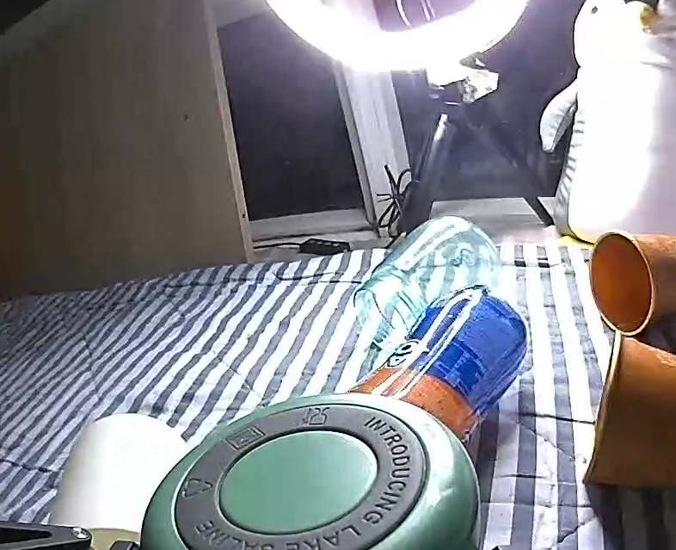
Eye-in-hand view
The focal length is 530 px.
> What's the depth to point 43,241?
72.5 centimetres
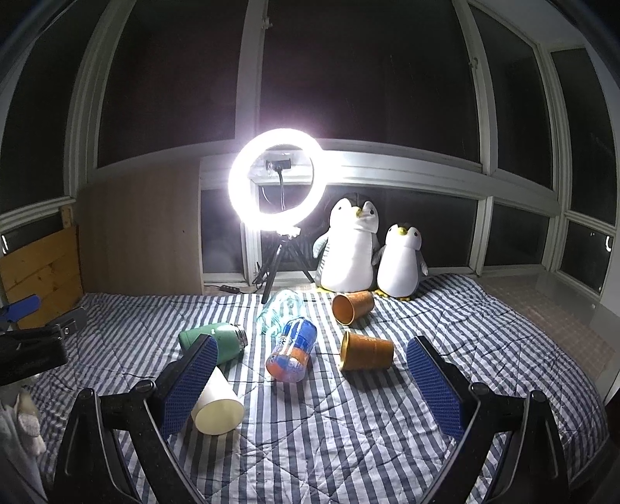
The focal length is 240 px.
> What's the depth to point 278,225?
62.0 centimetres
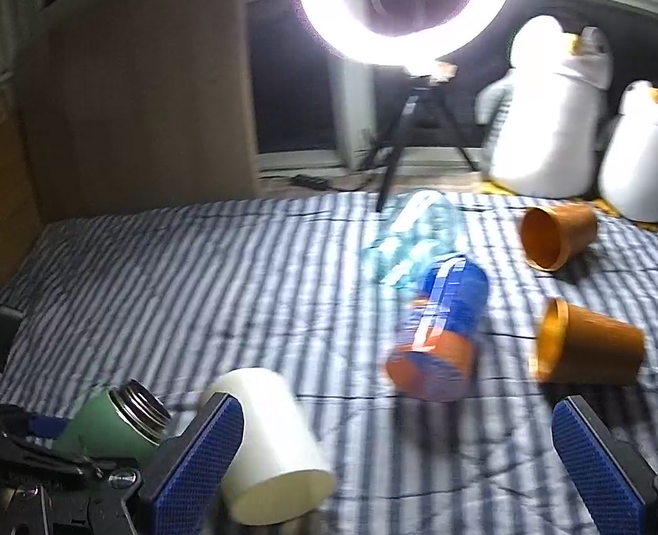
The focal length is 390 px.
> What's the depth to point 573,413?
8.9 centimetres
